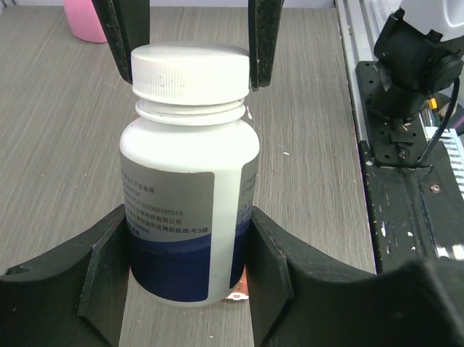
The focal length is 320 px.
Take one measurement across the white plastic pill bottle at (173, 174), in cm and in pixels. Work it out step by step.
Actual span ~ 4.4 cm
Edges: (122, 174), (256, 174)
Apparent span = 256 - 122 = 134 px
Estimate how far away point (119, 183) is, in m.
0.432
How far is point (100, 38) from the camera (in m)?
0.596
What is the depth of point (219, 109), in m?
0.092
